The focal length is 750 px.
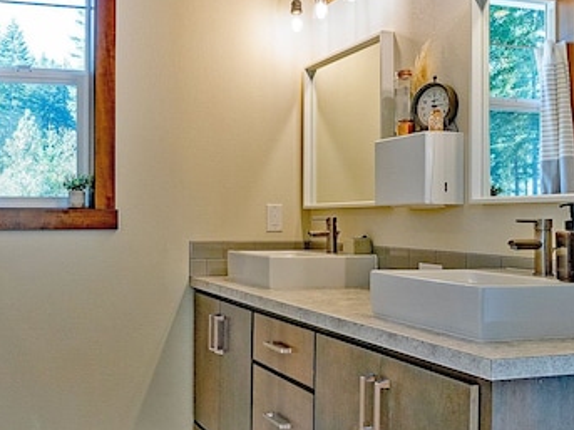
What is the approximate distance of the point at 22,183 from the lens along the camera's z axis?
9.78 feet

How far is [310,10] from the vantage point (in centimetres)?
334

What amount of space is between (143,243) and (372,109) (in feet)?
3.54

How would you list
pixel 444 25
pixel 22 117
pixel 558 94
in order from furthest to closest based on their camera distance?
pixel 22 117, pixel 444 25, pixel 558 94

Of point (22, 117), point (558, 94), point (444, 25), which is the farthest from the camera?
point (22, 117)

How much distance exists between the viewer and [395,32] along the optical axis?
107 inches

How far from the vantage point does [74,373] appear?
9.85 feet

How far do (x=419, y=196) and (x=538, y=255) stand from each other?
514mm

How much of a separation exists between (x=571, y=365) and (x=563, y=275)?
304mm

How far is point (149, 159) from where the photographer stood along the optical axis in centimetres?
311

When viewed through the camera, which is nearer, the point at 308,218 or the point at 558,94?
the point at 558,94

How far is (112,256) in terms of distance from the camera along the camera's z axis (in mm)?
3051

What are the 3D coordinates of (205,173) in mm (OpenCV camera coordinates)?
(-352, -179, 3206)

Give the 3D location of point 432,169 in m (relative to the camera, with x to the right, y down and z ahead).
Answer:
(0.44, -0.14, 2.37)

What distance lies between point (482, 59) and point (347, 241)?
3.41 feet

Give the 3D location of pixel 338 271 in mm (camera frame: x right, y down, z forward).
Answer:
(180, 200, 2719)

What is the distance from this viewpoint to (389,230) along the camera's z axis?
9.15 ft

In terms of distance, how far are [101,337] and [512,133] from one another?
1789 millimetres

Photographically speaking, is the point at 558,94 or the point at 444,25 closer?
the point at 558,94

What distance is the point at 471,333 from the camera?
1632 millimetres

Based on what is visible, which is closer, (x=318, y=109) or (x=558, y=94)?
(x=558, y=94)

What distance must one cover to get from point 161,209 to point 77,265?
0.41 m

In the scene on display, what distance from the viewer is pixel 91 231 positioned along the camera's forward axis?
3.01 meters
